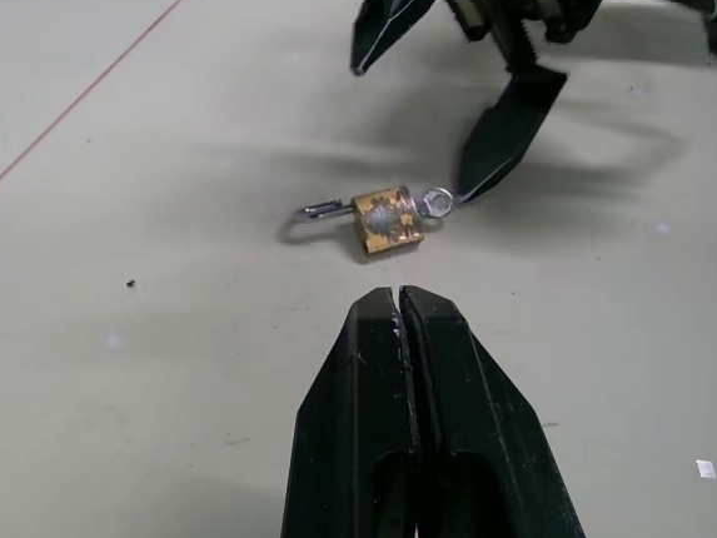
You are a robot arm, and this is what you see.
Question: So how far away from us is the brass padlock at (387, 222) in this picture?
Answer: 7.2 in

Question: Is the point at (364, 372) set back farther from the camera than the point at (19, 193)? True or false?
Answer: false

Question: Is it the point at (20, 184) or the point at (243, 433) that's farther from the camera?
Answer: the point at (20, 184)

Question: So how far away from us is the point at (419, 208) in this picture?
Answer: 7.7 in

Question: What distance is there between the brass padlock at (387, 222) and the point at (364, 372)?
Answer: 4.7 in

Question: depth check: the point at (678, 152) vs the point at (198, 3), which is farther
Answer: the point at (198, 3)

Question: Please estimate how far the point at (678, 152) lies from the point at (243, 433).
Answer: 8.4 in

